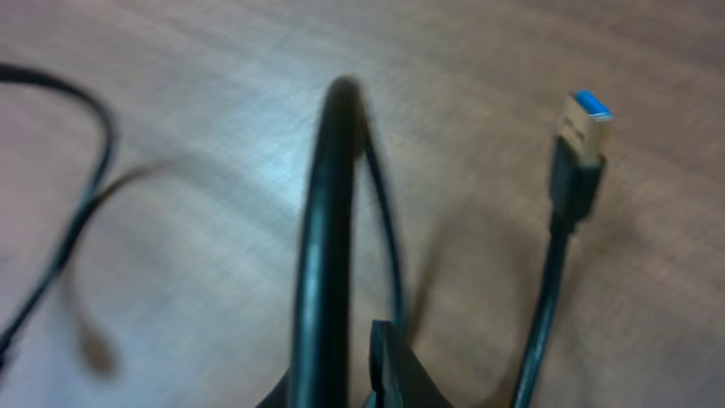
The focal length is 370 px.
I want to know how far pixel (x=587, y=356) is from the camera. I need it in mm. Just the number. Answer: 119
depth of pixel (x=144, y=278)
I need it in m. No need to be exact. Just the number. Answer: 0.17
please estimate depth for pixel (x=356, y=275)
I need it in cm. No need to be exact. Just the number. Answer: 14
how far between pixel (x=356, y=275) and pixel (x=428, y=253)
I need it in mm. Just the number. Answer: 29
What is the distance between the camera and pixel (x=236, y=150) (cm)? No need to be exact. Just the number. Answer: 17
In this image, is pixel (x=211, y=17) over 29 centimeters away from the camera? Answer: No
